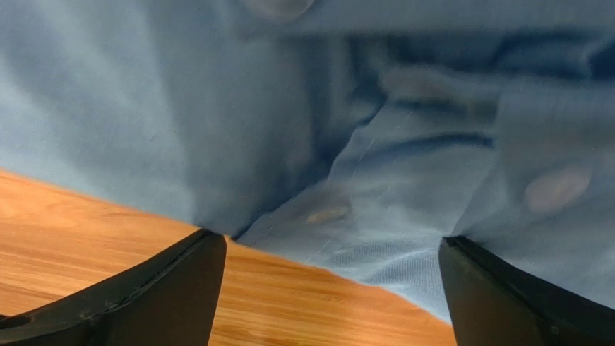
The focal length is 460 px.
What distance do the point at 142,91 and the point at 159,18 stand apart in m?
0.03

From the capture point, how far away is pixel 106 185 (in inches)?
6.61

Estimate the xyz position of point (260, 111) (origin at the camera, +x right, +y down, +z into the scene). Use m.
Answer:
(-0.013, -0.017, 0.126)

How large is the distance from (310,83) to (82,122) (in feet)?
0.25

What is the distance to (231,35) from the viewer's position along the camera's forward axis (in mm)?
112

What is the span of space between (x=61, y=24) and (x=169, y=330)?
8.2 cm

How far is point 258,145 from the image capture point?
0.444 ft

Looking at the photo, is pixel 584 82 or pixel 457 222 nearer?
pixel 584 82

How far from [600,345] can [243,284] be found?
0.18m

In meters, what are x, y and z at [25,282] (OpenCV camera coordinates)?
(-0.170, 0.066, 0.282)

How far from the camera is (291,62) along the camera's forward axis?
11.4 cm

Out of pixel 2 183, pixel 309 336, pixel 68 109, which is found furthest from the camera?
pixel 309 336

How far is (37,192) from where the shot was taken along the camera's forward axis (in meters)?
0.19

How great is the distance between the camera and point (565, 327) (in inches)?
2.69

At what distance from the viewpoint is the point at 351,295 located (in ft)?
0.67

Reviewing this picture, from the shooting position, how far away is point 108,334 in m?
0.08

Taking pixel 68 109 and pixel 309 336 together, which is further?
pixel 309 336

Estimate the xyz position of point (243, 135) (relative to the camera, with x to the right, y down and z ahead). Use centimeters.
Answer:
(-1.8, -1.1, 13.4)

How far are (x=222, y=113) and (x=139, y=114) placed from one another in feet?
0.09

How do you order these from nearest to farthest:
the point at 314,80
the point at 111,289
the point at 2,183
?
the point at 111,289, the point at 314,80, the point at 2,183

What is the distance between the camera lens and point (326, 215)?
0.480 ft

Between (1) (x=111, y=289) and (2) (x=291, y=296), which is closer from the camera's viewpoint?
(1) (x=111, y=289)

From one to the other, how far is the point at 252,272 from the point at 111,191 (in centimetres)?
7.1
